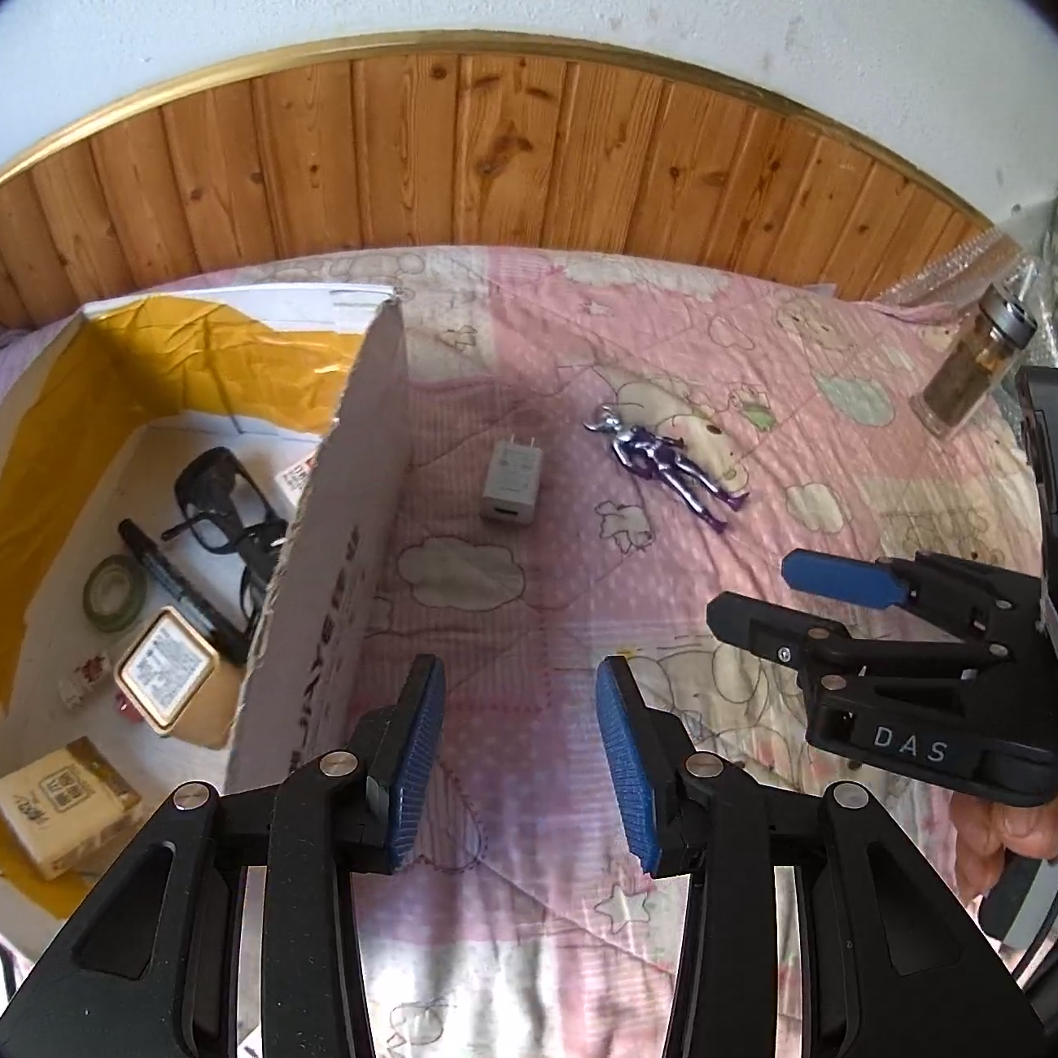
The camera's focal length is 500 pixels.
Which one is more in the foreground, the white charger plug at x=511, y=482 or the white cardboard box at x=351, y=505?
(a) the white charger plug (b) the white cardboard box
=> (b)
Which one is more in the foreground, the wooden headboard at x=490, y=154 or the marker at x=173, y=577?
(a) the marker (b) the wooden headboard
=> (a)
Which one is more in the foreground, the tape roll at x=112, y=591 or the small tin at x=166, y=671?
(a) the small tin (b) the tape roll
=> (a)
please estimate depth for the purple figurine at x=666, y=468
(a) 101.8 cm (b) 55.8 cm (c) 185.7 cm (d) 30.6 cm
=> (d)
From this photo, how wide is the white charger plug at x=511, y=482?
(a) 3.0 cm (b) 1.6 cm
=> (a)
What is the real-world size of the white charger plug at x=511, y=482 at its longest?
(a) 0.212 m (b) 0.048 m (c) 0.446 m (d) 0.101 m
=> (b)
